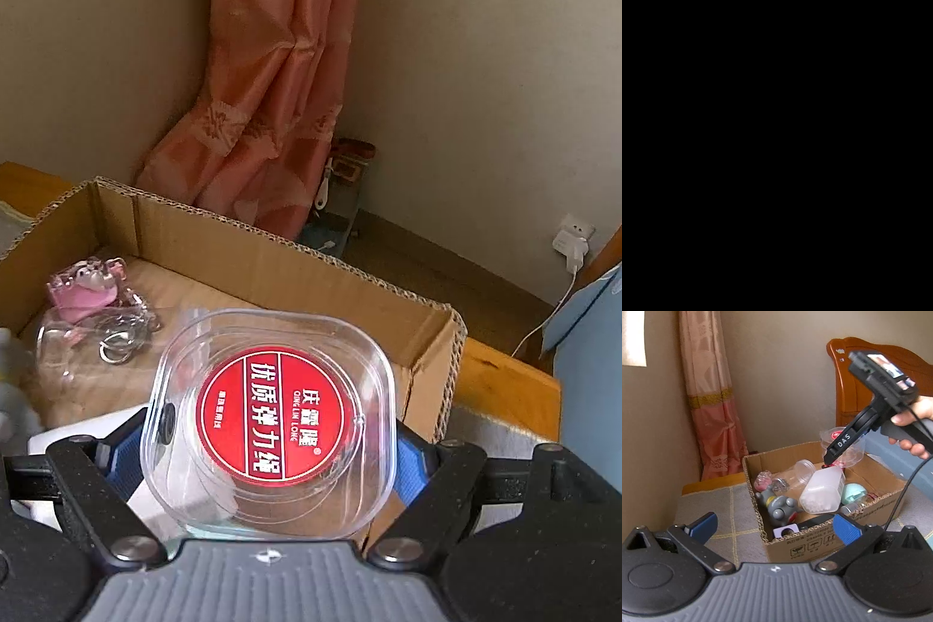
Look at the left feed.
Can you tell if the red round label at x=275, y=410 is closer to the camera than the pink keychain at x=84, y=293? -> Yes.
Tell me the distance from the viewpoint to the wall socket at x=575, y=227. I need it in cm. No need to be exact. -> 96 centimeters.
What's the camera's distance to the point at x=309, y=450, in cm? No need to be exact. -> 10 centimeters.
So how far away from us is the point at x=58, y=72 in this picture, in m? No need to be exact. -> 0.43 meters.
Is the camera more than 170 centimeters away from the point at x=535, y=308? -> No.
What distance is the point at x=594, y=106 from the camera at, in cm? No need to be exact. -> 75 centimeters.
